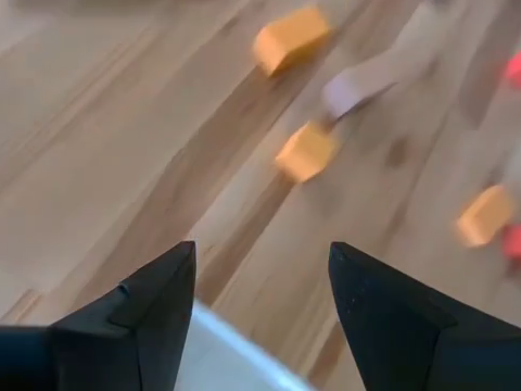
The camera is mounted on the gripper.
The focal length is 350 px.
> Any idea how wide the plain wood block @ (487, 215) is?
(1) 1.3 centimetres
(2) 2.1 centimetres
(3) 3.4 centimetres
(3) 3.4 centimetres
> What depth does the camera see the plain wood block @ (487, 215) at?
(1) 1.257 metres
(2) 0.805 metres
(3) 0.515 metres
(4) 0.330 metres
(4) 0.330 metres
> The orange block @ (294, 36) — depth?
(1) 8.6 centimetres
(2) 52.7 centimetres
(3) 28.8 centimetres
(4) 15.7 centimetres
(3) 28.8 centimetres
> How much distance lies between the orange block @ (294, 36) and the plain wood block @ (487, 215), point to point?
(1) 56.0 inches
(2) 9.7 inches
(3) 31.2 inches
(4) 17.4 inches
(2) 9.7 inches
